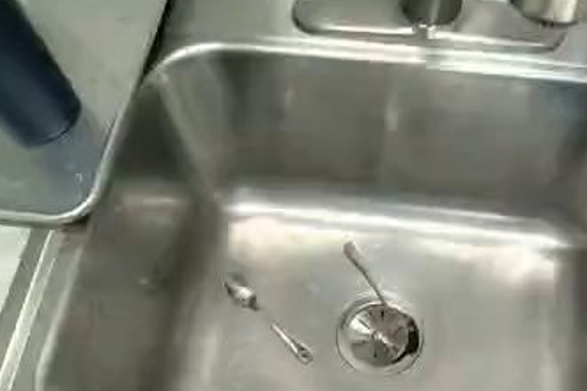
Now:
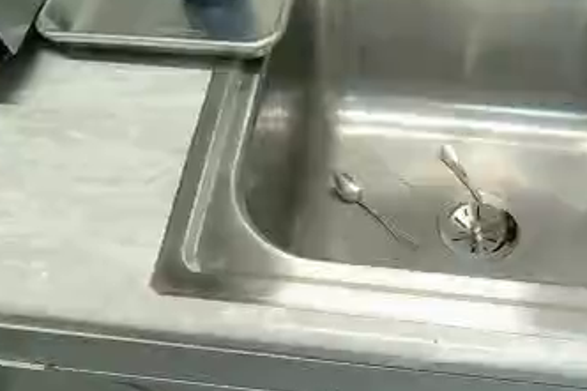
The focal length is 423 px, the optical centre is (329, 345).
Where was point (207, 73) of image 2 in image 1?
[25, 233]
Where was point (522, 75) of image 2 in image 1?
[421, 177]
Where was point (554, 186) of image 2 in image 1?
[465, 286]
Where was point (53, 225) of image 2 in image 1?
out of view
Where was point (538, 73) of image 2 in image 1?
[438, 176]
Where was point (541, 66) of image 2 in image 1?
[440, 170]
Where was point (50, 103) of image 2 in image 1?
out of view
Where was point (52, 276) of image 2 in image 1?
out of view
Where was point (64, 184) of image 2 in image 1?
out of view
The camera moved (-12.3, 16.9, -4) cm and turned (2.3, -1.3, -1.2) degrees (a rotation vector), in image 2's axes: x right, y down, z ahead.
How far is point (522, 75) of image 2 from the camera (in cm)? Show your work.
In image 1: (421, 177)
Lens distortion: small
With the camera's turn undone = (421, 177) rotated by (-2.3, 1.3, 1.2) degrees = (433, 198)
Parallax in y = 198 - 75 = 123 px
Pixels from centre = 198 - 345 = -147 px
Depth = (focal length × move down - pixels from centre × move ahead) / parallax = (423 × 16.9 - (-147) × (-4)) / 123 = (7148.7 - 588) / 123 = 6560.7 / 123 = 53.3 cm
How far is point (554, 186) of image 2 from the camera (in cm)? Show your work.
In image 1: (465, 286)
Lens distortion: small
With the camera's turn undone = (465, 286) rotated by (-2.3, 1.3, 1.2) degrees = (476, 306)
Parallax in y = 306 - 186 = 120 px
Pixels from centre = 306 - 345 = -39 px
Depth = (focal length × move down - pixels from centre × move ahead) / parallax = (423 × 16.9 - (-39) × (-4)) / 120 = (7148.7 - 156) / 120 = 6992.7 / 120 = 58.3 cm
